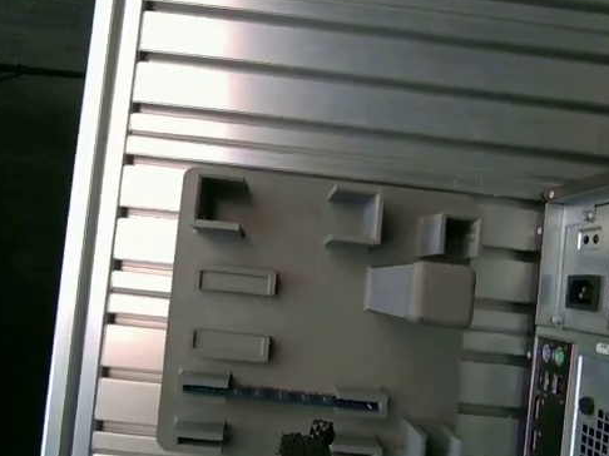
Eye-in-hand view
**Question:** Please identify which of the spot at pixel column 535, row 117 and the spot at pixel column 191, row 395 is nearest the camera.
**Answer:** the spot at pixel column 191, row 395

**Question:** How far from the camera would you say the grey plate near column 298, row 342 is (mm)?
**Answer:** 359 millimeters

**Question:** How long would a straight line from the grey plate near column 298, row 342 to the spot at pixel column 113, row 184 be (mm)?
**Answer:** 182 millimeters

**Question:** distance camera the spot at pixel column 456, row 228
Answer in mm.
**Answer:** 355 millimeters

